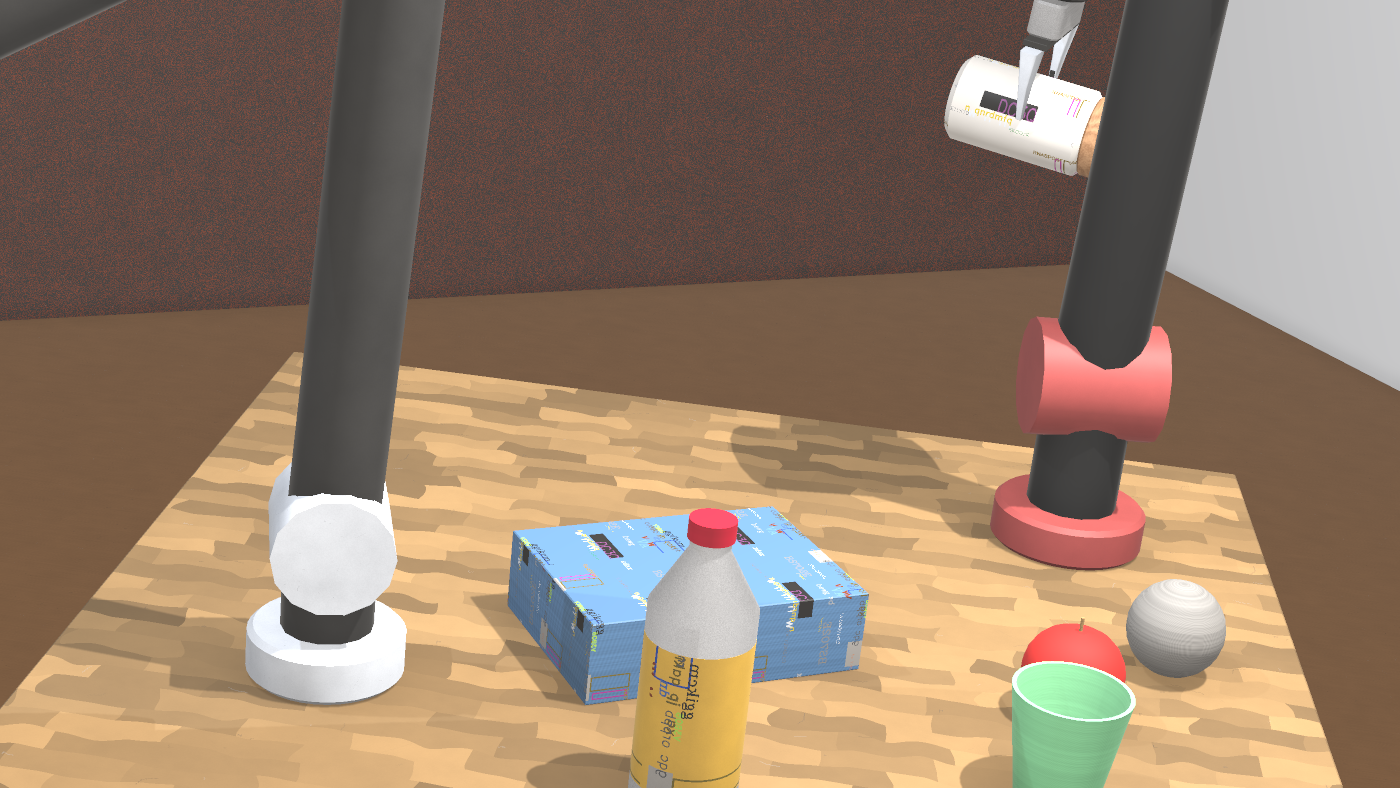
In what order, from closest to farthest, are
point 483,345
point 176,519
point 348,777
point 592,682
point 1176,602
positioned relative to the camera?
point 348,777 < point 592,682 < point 1176,602 < point 176,519 < point 483,345

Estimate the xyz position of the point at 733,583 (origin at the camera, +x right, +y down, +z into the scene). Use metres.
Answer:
(0.020, 0.115, 1.337)

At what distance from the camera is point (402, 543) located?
5.606 feet

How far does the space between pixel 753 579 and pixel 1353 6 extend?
403.3 cm

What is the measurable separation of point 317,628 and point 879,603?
45.5 cm

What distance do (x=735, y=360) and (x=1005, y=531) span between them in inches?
120.03

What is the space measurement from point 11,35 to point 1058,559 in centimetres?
92.8

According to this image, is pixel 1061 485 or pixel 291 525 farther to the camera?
pixel 1061 485

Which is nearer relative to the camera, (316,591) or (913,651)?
(316,591)

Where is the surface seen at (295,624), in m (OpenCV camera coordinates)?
(-0.269, 0.154, 1.470)

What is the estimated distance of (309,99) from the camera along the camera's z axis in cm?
473.5

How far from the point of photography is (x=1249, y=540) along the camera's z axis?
188.6cm

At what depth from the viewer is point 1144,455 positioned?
4564mm

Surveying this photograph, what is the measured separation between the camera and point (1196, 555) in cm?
184.4

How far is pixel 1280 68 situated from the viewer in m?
5.41

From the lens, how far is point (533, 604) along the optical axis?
157.7cm

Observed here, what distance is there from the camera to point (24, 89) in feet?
14.65
